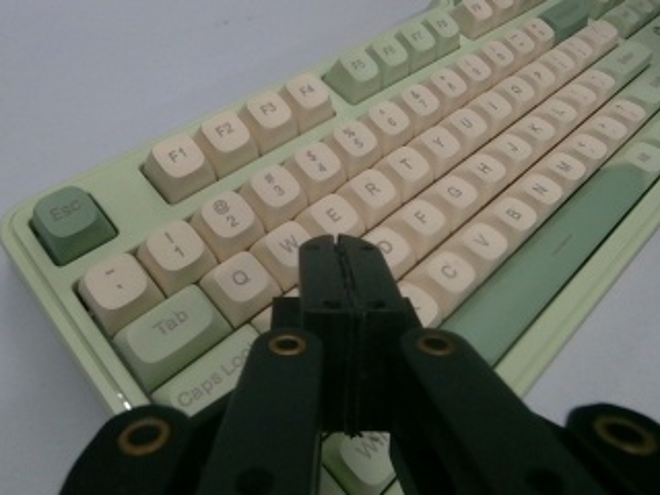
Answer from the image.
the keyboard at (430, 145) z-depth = 17 cm
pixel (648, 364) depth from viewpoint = 17 cm
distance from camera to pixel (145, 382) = 11 cm
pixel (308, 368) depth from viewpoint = 6 cm
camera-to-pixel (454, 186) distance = 16 cm
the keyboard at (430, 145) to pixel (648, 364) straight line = 11 cm
